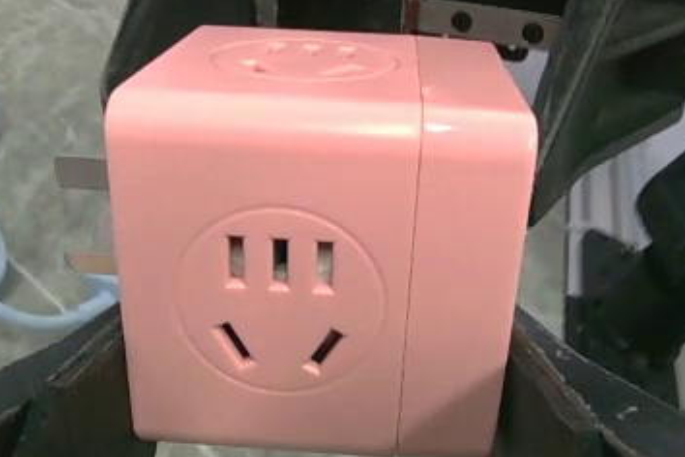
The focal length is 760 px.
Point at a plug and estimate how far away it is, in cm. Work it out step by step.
Position in the image: (322, 283)
Endpoints: (115, 232), (521, 251)
Size in the image = √((521 − 115)² + (251 − 232)²) = 406 px
Real size ≈ 5.7 cm
Depth = focal length × real size ÷ size in the image = 760 × 5.7 ÷ 406 = 10.7 cm
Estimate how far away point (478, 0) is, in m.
0.212
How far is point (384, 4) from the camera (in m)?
0.209
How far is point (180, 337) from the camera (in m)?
0.112
